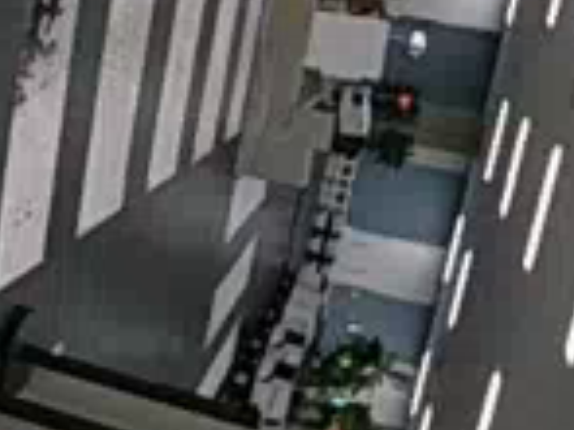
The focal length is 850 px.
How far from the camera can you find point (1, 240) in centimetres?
262.9

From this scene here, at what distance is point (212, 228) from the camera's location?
20.967ft

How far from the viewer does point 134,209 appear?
4.109 meters

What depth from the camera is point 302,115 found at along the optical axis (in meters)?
8.229

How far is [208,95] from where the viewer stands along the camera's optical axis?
518.3cm

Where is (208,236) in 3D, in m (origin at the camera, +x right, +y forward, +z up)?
(-0.598, 6.325, -0.155)

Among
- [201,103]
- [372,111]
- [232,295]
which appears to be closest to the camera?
[201,103]

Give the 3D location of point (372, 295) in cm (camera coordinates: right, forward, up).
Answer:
(135.7, 1510.8, -133.0)

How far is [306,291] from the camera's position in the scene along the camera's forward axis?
13252 mm

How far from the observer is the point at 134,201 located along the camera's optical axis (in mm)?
4081

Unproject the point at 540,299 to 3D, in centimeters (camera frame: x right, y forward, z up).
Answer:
(216.8, 814.1, -71.8)

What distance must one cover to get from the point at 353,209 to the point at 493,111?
9.248ft

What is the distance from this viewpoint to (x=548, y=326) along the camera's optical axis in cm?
759.9

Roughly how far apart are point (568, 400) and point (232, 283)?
3.033 m

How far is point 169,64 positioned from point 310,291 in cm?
942.1

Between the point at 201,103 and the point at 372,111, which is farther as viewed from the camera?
the point at 372,111

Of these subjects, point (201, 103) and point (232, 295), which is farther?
point (232, 295)

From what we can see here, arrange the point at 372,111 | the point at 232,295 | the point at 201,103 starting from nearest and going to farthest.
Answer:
the point at 201,103
the point at 232,295
the point at 372,111

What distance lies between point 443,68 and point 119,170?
455.91 inches

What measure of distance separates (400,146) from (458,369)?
4650 mm

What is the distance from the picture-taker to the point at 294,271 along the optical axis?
14.128 m

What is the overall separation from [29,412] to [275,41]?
16.088ft
